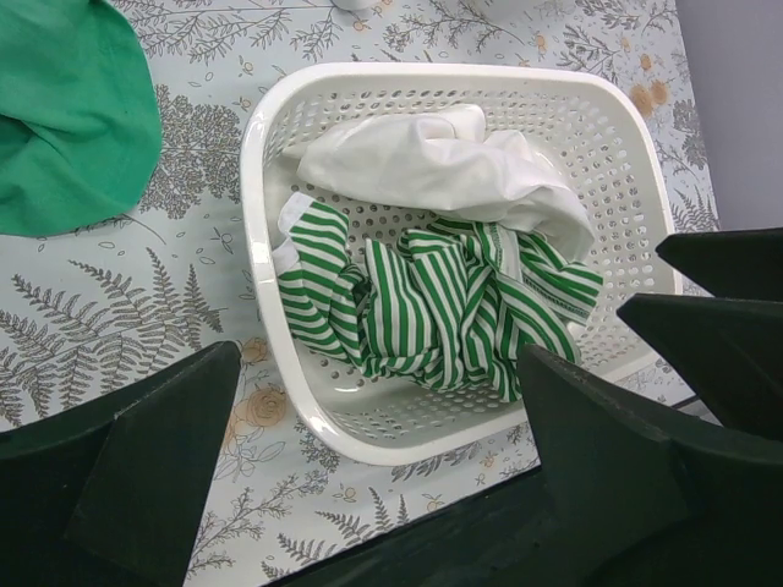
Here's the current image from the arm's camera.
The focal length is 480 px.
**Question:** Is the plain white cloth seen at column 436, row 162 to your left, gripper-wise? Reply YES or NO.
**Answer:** NO.

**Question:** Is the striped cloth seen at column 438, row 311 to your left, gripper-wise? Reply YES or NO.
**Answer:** NO.

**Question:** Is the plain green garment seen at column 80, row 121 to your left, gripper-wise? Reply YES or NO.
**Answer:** YES.

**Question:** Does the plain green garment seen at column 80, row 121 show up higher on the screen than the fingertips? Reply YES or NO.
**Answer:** YES.

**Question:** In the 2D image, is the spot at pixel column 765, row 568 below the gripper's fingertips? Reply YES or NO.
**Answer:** YES.

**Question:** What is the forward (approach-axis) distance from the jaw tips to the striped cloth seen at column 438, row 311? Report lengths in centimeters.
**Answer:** Approximately 9.6 centimeters.

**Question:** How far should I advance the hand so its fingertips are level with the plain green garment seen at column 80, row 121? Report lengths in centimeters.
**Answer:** Approximately 17.8 centimeters.

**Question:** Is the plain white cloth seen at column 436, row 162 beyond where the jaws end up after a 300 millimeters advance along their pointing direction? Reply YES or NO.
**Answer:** NO.

